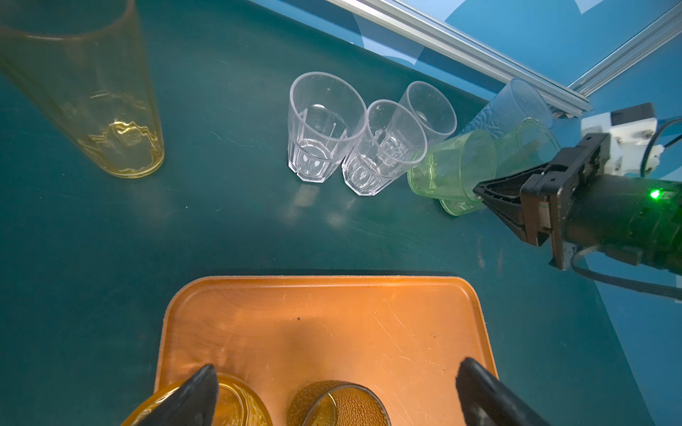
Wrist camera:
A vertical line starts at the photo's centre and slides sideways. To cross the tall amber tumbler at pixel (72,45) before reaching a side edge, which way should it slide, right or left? Left
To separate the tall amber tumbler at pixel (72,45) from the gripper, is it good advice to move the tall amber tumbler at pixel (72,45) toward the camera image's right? No
